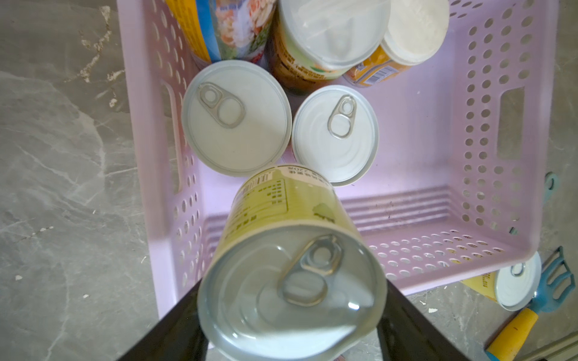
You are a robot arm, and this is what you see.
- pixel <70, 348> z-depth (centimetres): 18.4
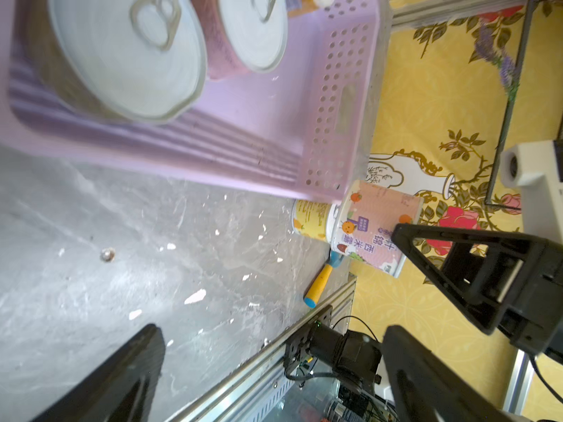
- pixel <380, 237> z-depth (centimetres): 20.4
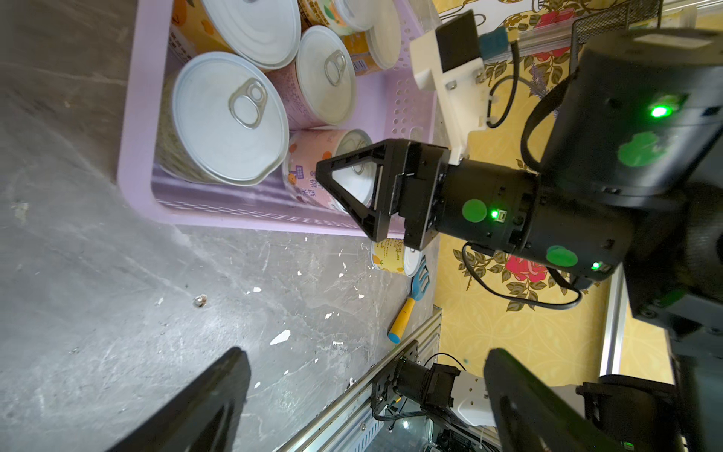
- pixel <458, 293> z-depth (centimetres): 78.2
